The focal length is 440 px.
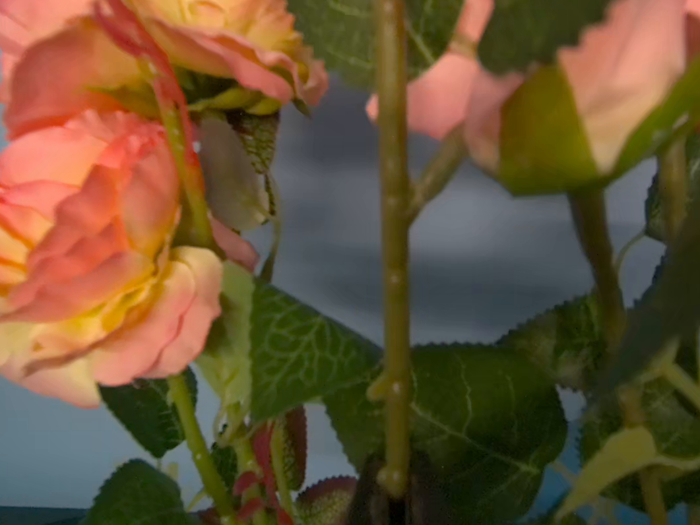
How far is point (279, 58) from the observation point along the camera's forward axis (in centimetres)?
9.6

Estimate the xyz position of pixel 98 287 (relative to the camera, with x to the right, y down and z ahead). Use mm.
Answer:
(-49, 4, 93)

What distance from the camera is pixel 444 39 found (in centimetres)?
7.0

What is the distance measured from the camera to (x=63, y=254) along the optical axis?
89 millimetres

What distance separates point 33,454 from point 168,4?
0.369 m

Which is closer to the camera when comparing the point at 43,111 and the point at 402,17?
the point at 402,17

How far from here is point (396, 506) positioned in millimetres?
81

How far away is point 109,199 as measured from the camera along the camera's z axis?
91mm

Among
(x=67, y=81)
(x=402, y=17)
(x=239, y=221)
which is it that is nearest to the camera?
(x=402, y=17)

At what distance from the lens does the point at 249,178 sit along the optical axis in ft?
0.370

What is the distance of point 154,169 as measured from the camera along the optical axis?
9.5 centimetres

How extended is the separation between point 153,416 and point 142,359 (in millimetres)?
30

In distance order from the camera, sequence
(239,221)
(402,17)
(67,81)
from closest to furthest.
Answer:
(402,17)
(67,81)
(239,221)

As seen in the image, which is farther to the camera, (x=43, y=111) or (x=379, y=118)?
(x=43, y=111)

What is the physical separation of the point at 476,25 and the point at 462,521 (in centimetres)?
9.1

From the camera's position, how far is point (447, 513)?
2.92 inches

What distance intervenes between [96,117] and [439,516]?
0.097m

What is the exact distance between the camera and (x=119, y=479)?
120mm

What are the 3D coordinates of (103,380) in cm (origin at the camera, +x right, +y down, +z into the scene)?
(-5.1, 2.3, 9.8)

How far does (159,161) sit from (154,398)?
0.057 m

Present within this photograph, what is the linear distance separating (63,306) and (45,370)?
0.016m

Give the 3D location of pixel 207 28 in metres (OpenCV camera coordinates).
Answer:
(-0.030, -0.047, 0.096)
